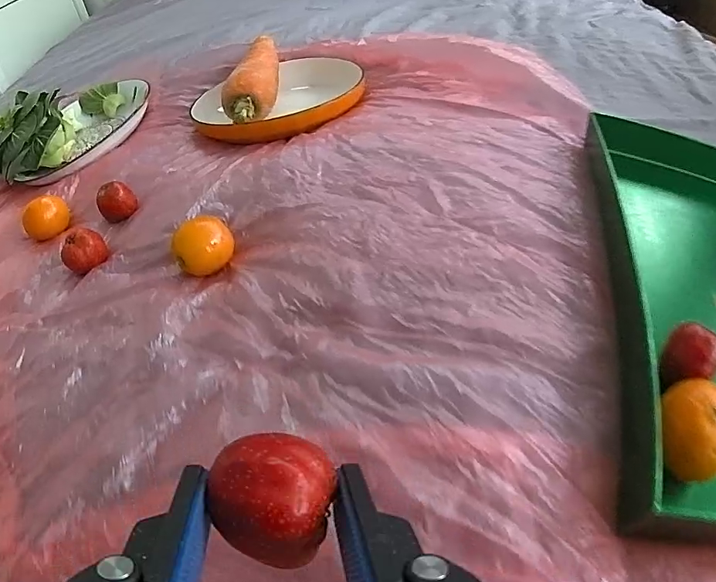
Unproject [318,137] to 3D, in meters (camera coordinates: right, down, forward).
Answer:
(-0.027, -0.121, 0.360)

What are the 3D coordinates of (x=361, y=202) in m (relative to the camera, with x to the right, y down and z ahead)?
(0.003, -0.055, 0.291)

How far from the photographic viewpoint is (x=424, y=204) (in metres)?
0.284

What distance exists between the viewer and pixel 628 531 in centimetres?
15.4

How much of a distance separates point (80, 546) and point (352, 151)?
0.296 metres

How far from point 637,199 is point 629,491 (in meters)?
0.215

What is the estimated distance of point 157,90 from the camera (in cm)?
49.1

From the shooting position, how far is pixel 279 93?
0.452 m

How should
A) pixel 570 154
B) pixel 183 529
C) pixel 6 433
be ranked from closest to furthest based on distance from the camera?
pixel 183 529
pixel 6 433
pixel 570 154

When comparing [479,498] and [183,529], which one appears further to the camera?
[479,498]

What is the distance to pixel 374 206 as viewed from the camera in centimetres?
28.6

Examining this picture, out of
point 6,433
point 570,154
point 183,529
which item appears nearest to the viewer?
point 183,529

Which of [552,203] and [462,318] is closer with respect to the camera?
[462,318]

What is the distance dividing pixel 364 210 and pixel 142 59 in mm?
533

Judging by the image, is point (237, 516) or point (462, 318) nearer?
point (237, 516)

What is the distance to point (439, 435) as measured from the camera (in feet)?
0.600

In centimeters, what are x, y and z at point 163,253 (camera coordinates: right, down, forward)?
(-12.5, -2.6, 29.1)

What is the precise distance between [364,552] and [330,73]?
46.5cm

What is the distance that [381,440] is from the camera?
18.3 centimetres

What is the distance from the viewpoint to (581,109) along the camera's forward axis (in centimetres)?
35.5

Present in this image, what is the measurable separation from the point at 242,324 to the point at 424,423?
10.6 cm

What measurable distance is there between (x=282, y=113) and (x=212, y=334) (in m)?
0.254

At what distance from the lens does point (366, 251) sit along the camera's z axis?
26.2 cm
